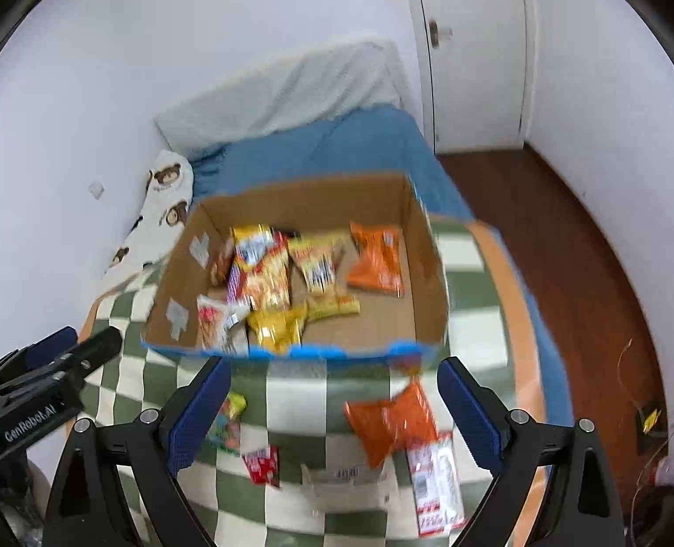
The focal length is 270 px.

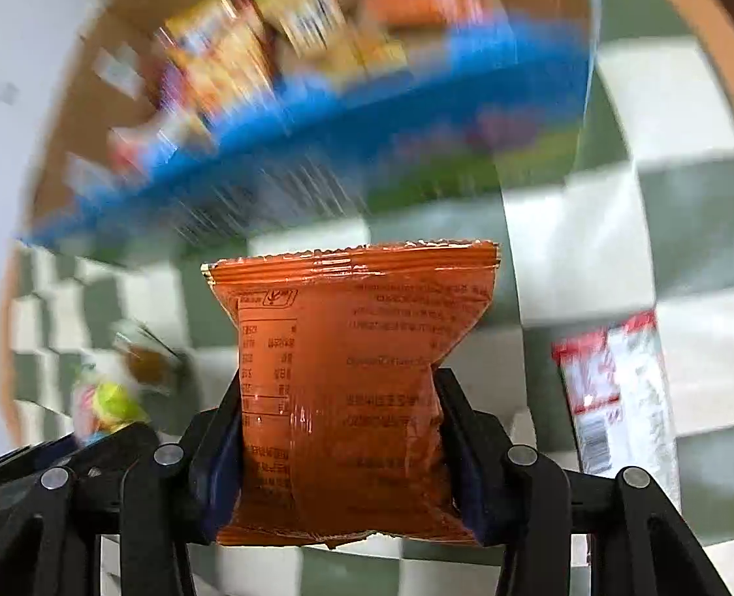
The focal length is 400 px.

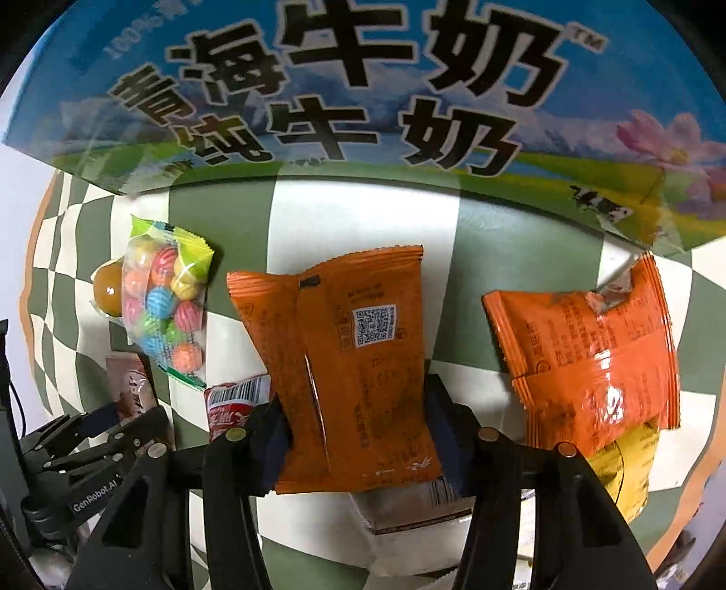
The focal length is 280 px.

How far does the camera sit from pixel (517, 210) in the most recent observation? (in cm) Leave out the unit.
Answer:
9.7
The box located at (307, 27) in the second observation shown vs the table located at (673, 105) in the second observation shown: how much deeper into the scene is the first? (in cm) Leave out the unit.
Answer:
6.5
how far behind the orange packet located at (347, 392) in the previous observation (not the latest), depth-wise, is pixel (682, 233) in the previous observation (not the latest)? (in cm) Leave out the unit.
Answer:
8.7
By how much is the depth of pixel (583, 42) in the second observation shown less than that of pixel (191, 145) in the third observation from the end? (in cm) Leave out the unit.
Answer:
139.3
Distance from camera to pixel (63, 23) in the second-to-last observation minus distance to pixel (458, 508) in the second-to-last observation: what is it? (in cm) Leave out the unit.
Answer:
85.5
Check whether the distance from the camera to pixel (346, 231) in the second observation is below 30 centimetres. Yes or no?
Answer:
yes
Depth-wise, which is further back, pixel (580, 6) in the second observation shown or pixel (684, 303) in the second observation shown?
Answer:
pixel (684, 303) in the second observation shown
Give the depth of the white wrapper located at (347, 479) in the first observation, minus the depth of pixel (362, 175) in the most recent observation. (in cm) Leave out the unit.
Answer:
15.4
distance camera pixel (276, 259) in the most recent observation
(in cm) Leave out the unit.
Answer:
11.7
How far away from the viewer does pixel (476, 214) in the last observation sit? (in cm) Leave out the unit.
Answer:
10.1
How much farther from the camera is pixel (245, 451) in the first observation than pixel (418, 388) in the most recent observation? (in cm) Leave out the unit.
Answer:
18.6
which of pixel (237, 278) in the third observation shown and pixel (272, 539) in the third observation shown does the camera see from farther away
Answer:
pixel (272, 539) in the third observation shown
